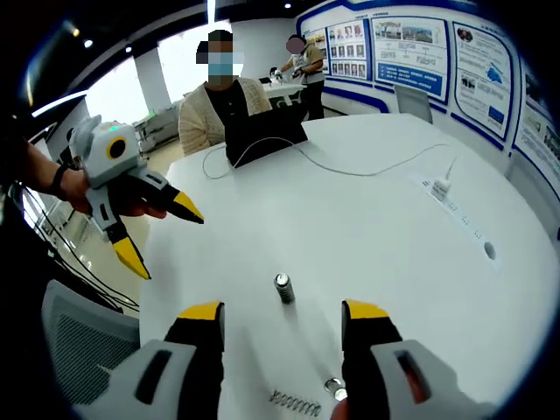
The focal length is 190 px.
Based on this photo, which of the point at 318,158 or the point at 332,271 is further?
the point at 318,158

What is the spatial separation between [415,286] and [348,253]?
10.7 centimetres

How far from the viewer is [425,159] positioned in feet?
1.255

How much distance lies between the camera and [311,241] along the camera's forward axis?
259mm

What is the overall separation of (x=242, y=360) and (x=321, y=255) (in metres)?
0.166

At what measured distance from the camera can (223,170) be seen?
441 millimetres

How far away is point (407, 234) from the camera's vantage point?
0.238 m

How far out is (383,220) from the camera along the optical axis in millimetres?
266

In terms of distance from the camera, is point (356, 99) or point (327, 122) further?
point (356, 99)

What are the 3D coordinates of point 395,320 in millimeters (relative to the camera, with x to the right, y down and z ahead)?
(131, 121, 160)

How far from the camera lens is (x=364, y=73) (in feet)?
6.292

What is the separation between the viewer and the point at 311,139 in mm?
503

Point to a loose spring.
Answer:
[296, 402]

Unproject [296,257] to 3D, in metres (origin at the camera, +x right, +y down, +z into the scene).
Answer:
(0.017, 0.055, 0.243)

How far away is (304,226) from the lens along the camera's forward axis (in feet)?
0.919

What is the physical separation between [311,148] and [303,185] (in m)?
0.168

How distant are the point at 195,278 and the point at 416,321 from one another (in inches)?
11.83

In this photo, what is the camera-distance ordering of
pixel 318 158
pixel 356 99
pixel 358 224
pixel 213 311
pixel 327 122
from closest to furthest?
1. pixel 213 311
2. pixel 358 224
3. pixel 318 158
4. pixel 327 122
5. pixel 356 99
